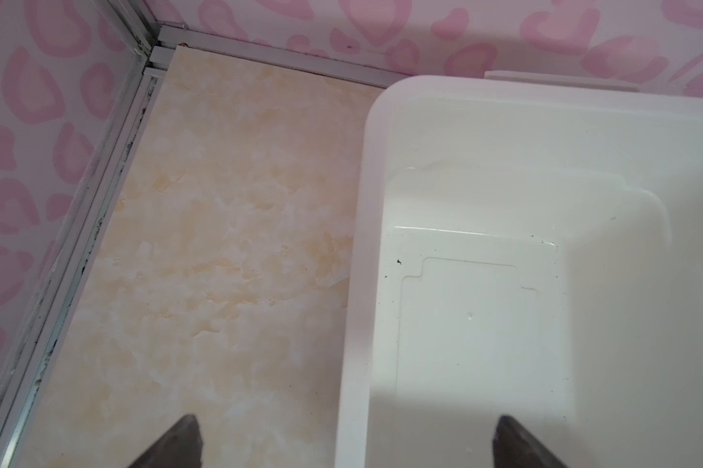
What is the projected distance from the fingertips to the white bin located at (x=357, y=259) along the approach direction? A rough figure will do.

~8 cm

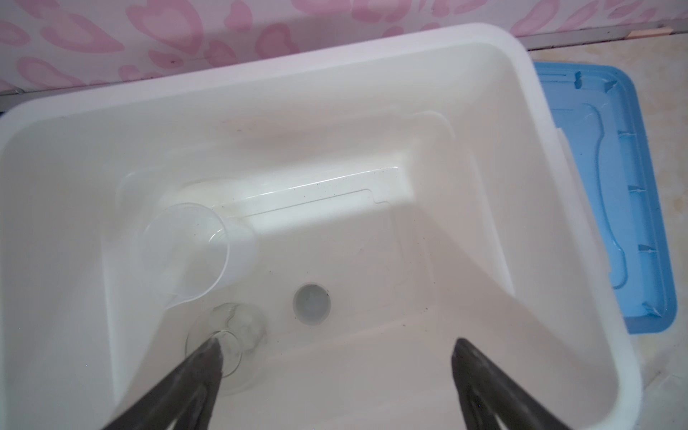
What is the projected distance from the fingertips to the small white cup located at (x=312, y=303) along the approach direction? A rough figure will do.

~15 cm

